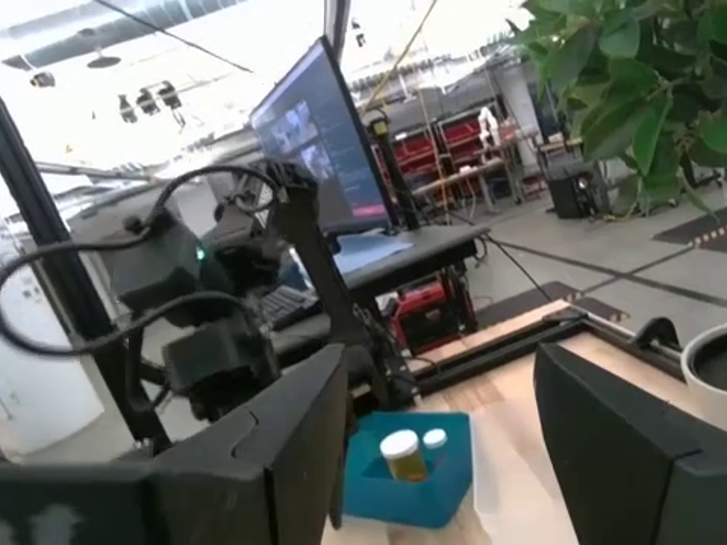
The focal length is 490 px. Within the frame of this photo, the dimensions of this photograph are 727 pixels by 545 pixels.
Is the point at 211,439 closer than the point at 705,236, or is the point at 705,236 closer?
the point at 211,439

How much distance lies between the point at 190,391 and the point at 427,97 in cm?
547.3

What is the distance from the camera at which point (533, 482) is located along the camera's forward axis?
0.525 m

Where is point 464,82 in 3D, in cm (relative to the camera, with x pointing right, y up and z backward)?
(112.5, 211.0, -539.0)

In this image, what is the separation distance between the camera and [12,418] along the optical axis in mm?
3935

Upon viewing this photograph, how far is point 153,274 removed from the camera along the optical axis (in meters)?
0.334

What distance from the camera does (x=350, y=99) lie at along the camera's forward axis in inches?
42.36

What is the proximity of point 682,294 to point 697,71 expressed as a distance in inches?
124.97

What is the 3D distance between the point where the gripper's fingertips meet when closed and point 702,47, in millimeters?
280

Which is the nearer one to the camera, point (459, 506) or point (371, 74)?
point (459, 506)

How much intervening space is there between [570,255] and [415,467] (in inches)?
168.32

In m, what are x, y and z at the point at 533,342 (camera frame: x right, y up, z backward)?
(0.302, -0.124, -0.848)

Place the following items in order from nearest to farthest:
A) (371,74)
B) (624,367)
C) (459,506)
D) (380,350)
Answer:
(459,506) < (624,367) < (380,350) < (371,74)

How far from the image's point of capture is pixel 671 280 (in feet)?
10.212

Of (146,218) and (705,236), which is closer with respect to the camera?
(146,218)

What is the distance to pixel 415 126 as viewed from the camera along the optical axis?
17.878 ft

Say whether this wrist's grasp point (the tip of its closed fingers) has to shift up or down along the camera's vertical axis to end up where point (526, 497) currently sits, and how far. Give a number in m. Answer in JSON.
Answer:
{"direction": "down", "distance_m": 0.221}

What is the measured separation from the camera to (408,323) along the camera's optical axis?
11.034ft

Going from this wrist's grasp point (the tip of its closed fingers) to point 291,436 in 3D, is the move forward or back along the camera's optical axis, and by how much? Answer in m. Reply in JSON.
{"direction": "back", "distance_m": 0.035}

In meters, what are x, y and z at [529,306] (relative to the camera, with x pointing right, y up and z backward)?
(1.248, -0.256, -3.610)

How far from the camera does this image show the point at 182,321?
1.169 ft

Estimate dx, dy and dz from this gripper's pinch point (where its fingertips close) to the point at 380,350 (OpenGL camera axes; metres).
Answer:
(0.014, -0.110, -0.707)

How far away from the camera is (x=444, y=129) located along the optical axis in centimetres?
556.4

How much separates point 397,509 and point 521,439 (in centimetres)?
18.3

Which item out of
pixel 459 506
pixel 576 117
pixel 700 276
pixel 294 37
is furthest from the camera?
pixel 294 37

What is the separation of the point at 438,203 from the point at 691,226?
8.616 ft

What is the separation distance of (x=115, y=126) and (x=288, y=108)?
4.164 metres
